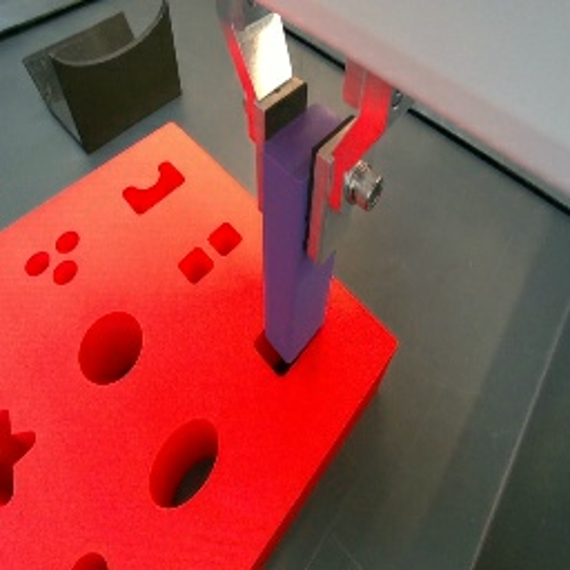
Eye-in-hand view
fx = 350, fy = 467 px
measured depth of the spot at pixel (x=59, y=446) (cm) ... 17
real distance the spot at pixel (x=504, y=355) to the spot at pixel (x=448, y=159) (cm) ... 17
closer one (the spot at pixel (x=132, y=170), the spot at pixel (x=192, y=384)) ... spot at pixel (x=192, y=384)
